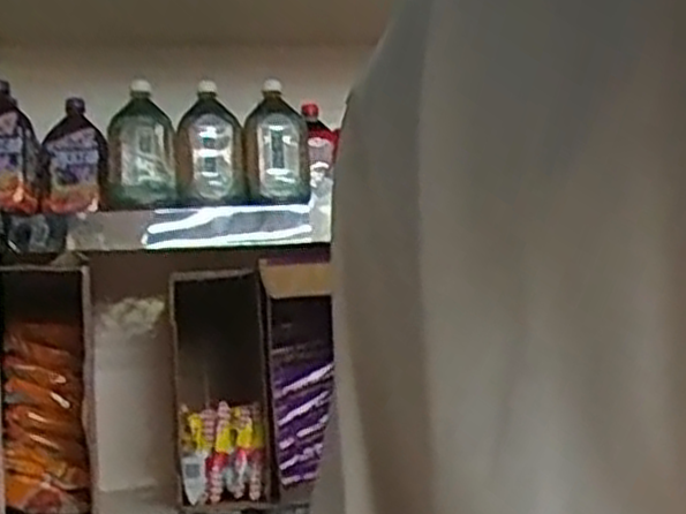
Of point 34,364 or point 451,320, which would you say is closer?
point 451,320

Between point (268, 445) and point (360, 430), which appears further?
point (268, 445)

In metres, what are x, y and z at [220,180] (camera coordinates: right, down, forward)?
(-0.184, -0.115, 1.366)

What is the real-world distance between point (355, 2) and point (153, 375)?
0.825 meters

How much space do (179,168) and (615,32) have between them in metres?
1.170

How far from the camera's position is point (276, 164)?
4.486 feet

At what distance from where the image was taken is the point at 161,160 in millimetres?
1346

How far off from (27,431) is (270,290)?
1.676 ft

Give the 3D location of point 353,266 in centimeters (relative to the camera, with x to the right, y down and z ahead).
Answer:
(0.3, 0.3, 30.4)

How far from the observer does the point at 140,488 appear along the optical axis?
5.901 feet

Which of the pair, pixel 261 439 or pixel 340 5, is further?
pixel 340 5

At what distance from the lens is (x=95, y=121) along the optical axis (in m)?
1.465

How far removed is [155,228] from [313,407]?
1.288 ft

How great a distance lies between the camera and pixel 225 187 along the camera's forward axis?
1365 millimetres

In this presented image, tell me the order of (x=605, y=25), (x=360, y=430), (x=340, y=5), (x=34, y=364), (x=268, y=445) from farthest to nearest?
(x=340, y=5)
(x=34, y=364)
(x=268, y=445)
(x=360, y=430)
(x=605, y=25)

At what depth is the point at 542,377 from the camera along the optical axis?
0.220 meters

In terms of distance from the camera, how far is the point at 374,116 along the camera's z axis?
297mm

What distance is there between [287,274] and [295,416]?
0.290 m

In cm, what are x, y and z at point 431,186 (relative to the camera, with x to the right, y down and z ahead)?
(2.5, -2.0, 25.6)

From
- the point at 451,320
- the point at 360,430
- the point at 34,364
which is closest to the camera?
the point at 451,320

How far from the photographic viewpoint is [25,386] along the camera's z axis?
1.419 meters

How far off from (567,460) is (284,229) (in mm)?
1194

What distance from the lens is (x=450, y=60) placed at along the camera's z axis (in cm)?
25.9
